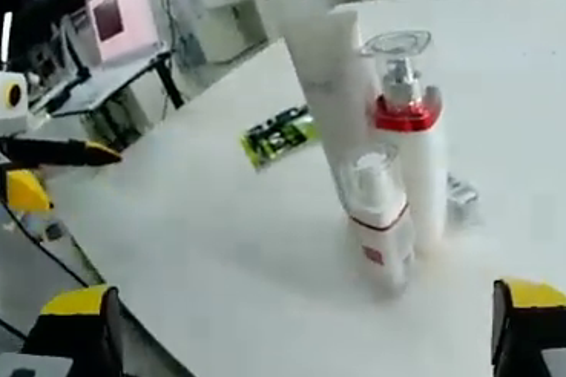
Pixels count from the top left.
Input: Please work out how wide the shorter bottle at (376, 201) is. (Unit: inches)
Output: Just about 1.4 inches.
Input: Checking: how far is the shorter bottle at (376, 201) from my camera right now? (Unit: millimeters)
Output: 171 millimeters from the camera.
